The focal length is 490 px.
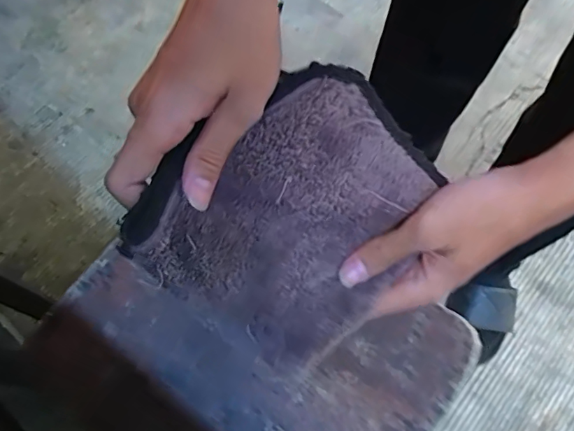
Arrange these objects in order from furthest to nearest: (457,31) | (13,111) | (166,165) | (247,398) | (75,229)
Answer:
(13,111) > (75,229) > (457,31) > (247,398) > (166,165)

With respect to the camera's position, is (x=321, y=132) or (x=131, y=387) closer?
(x=321, y=132)

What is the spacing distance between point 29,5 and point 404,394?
1.253m

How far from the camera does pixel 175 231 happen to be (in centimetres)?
25.0

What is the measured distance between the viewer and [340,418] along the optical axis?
36.7 cm

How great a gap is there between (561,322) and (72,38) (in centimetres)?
120.6

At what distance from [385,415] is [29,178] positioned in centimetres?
90.8

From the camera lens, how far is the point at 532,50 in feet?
3.721

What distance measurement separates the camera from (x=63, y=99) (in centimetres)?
108.9

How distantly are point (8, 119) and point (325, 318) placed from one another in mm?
1039

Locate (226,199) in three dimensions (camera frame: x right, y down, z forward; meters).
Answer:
(-0.034, -0.009, 0.271)

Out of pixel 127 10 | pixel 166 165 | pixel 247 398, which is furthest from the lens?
pixel 127 10

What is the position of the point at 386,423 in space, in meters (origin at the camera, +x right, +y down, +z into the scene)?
(0.074, 0.155, 0.363)

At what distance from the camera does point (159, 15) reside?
1180mm

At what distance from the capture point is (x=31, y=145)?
103.9 centimetres

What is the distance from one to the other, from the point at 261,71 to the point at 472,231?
0.473ft

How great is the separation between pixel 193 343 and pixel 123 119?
31.29 inches

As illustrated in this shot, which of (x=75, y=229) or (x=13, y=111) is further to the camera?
(x=13, y=111)

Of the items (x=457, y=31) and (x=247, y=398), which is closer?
(x=247, y=398)

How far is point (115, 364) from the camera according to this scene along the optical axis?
0.379m

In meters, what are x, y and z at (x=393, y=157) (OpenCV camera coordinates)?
(0.062, -0.034, 0.284)

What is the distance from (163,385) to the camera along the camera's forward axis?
0.377 m

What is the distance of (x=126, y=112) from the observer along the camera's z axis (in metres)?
1.069
